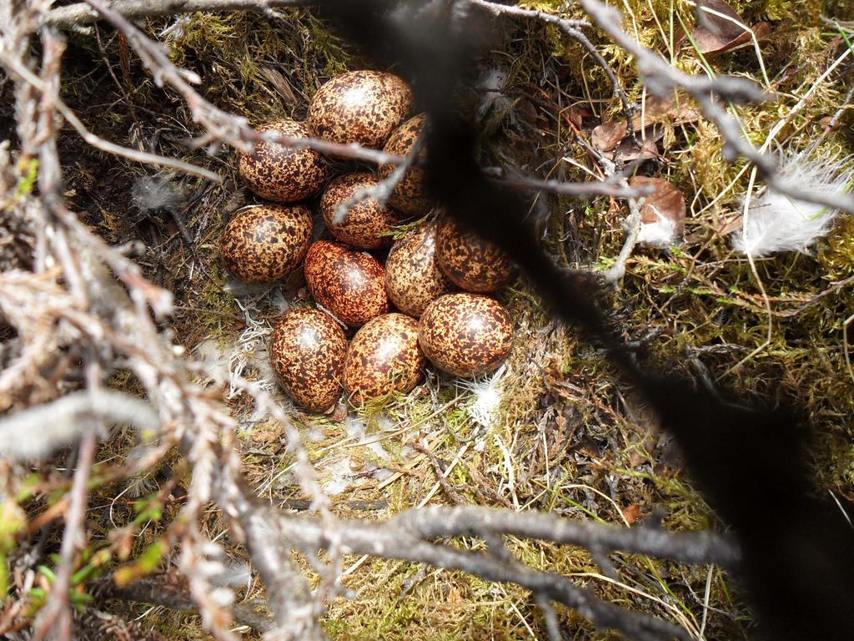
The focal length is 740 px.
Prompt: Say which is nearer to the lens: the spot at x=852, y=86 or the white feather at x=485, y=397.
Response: spot at x=852, y=86

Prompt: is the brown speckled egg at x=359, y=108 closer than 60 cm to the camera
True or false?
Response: True.

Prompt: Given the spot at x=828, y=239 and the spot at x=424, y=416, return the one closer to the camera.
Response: spot at x=828, y=239

